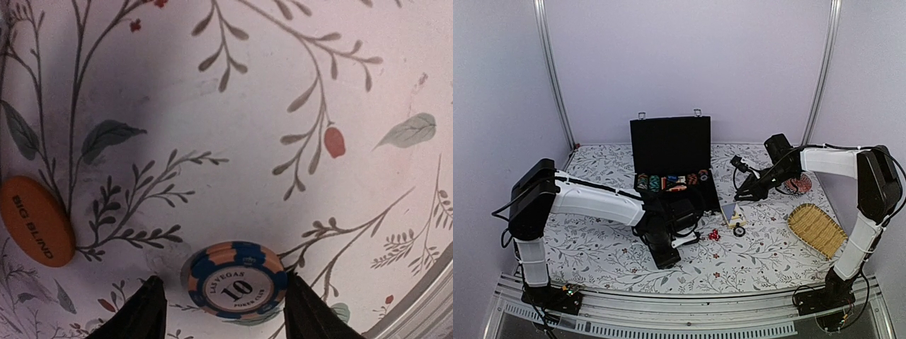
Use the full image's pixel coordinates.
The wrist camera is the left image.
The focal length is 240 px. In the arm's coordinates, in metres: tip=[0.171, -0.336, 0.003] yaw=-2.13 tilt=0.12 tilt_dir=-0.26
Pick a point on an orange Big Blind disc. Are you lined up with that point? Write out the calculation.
Orange Big Blind disc: at (35, 221)
Spot straight below the gripper: (225, 288)
Error right in the image ≈ -0.085 m
Error up in the image ≈ 0.030 m
Image right, in the arm's axes = (cos(yaw), sin(yaw)) = (cos(-2.13), sin(-2.13)) = (-0.531, -0.848)
Image up, in the arm's axes = (-sin(yaw), cos(yaw)) = (0.848, -0.531)
Move = error right × image right + error up × image up = -0.085 × (-0.531, -0.848) + 0.030 × (0.848, -0.531) = (0.071, 0.056) m
Target = tip + move = (0.171, -0.336) + (0.071, 0.056) = (0.242, -0.280) m
Length of the move = √(0.071² + 0.056²) = 0.090 m
Lined up (within 0.02 m)? 0.090 ≥ 0.02, so no
